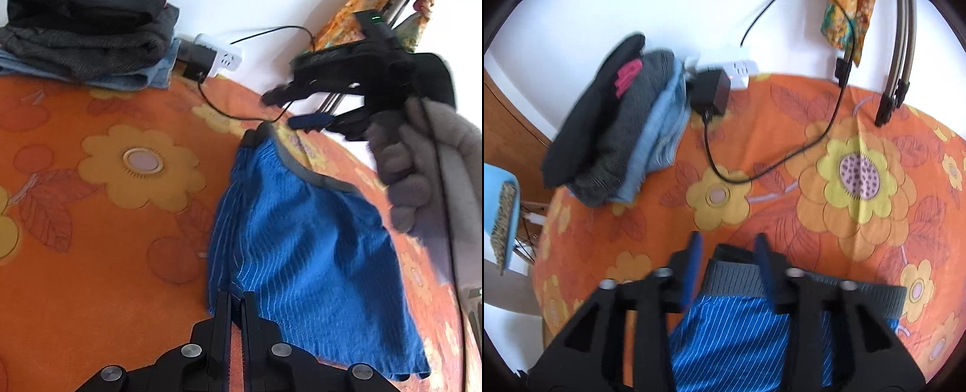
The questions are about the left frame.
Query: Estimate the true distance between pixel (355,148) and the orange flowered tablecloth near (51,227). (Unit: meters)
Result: 0.677 m
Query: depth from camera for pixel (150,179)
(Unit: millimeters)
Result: 185 mm
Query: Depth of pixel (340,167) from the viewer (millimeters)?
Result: 472 mm
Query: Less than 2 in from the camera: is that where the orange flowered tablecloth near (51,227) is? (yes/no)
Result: no
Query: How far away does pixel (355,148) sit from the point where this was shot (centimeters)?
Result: 63.3 cm
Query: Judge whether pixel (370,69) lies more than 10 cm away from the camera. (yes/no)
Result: yes
